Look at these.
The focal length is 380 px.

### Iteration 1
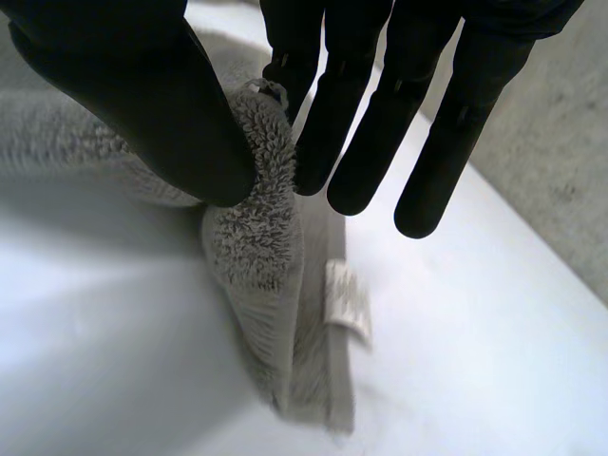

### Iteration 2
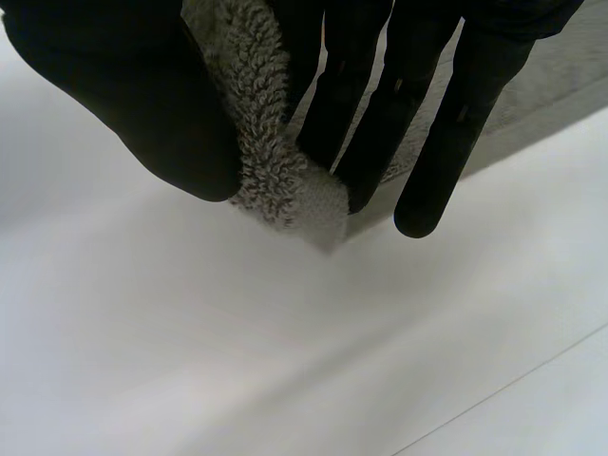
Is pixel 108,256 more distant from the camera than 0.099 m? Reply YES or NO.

YES

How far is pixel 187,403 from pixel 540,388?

Roughly 0.254 m

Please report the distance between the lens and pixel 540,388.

Roughly 0.275 m

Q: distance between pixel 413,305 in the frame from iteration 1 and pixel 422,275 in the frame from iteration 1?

Roughly 0.036 m

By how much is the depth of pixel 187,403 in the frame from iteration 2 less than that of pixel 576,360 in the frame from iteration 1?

0.109 m

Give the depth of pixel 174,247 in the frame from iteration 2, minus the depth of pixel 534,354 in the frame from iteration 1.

-0.081 m

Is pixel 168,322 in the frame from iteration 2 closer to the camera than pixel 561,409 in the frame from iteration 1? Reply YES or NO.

YES

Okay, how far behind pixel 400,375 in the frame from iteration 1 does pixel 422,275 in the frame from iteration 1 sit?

Roughly 0.069 m

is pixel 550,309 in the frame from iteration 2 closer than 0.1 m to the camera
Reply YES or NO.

NO

